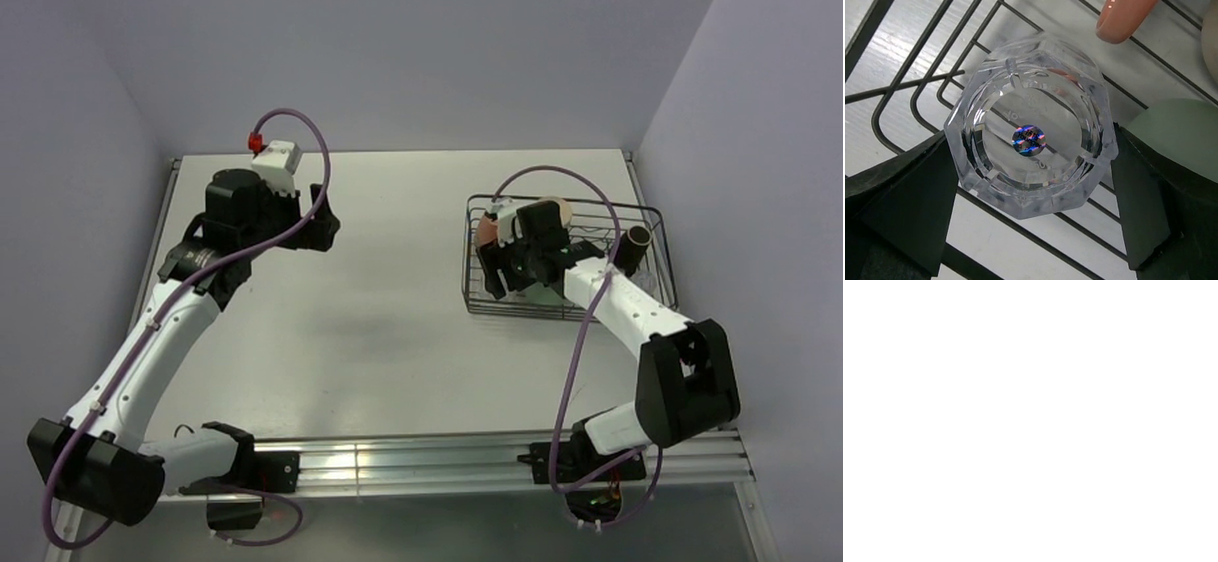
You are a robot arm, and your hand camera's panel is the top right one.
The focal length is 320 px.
From where the picture was taken, the green tumbler seen at x=1212, y=144 is about 14.9 centimetres away.
Seen from the wrist camera, the green tumbler seen at x=1212, y=144 is offset from the fingertips by 8.2 centimetres to the right.
